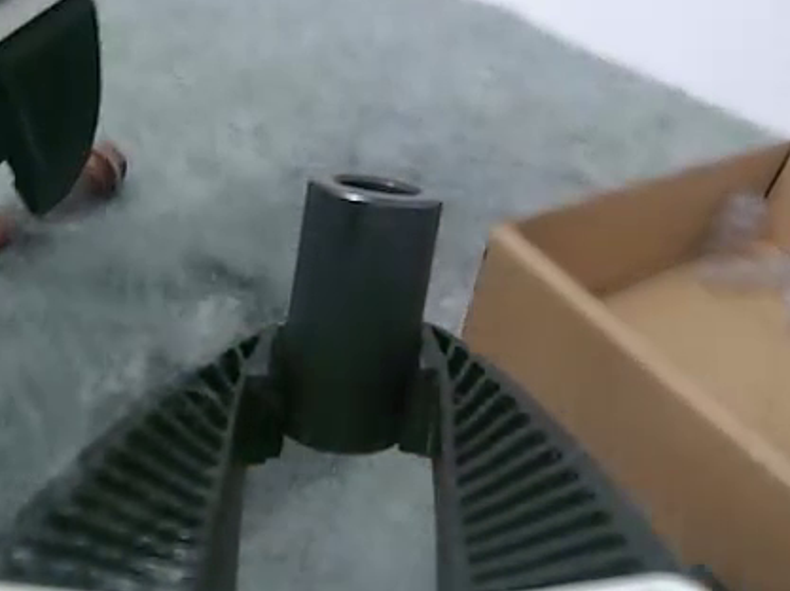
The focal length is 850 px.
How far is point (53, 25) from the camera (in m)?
0.162
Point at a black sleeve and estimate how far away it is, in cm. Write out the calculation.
Position in the image: (355, 286)
Endpoints: (290, 303), (423, 325)
Apparent size = sqrt((423 - 290)^2 + (325 - 303)^2) = 135 px
Actual size ≈ 1.9 cm
Depth = focal length * actual size / apparent size = 850 * 1.9 / 135 = 12.0 cm
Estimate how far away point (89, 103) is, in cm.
18.4
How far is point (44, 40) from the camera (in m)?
0.160
